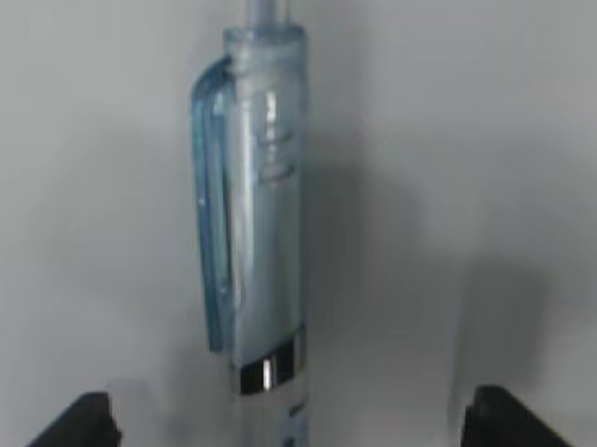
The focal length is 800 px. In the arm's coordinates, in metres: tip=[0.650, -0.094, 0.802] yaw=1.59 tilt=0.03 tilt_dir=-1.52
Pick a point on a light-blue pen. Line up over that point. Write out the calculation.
Light-blue pen: at (265, 360)
Going straight down, the gripper lands at: (285, 413)
Error right in the picture ≈ -0.003 m
Error up in the picture ≈ 0.010 m
Picture right, in the arm's axes = (cos(yaw), sin(yaw)) = (cos(1.59), sin(1.59)) = (-0.019, 1.000)
Picture up, in the arm's axes = (-sin(yaw), cos(yaw)) = (-1.000, -0.019)
Move = error right * picture right + error up * picture up = -0.003 * (-0.019, 1.000) + 0.010 * (-1.000, -0.019) = (-0.010, -0.003) m
New position = tip + move = (0.650, -0.094) + (-0.010, -0.003) = (0.640, -0.097) m
Distance to move = sqrt((-0.010)^2 + (-0.003)^2) = 0.010 m
Lined up before moving (within 0.02 m)? 0.010 < 0.02, so yes
